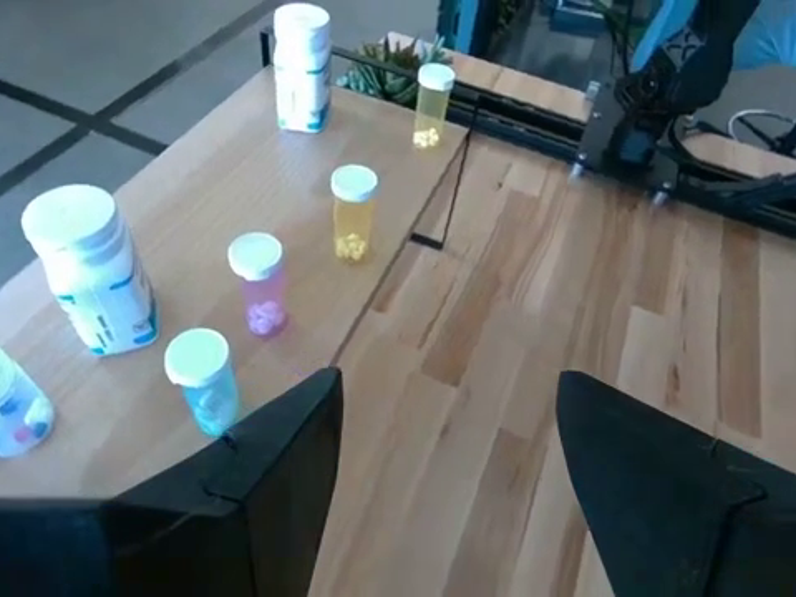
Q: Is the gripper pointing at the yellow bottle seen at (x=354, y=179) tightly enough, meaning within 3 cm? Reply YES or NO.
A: NO
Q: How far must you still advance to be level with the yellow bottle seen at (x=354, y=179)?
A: about 224 mm
